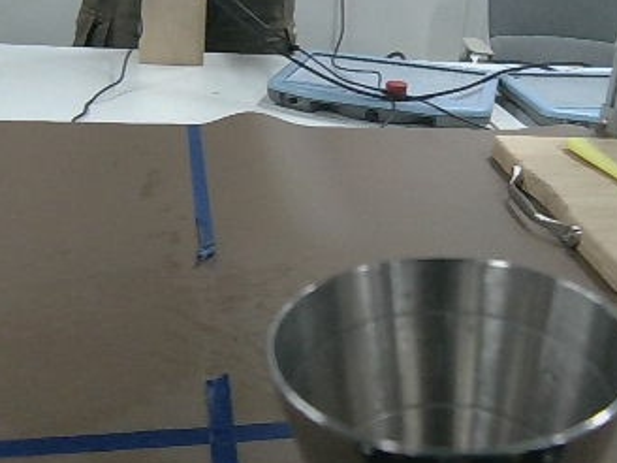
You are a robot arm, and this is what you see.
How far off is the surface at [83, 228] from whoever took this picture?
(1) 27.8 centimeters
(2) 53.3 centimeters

2

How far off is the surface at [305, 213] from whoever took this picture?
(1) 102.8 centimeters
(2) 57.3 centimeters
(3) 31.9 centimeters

2

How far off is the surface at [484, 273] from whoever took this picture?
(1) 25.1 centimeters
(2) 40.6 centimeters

1

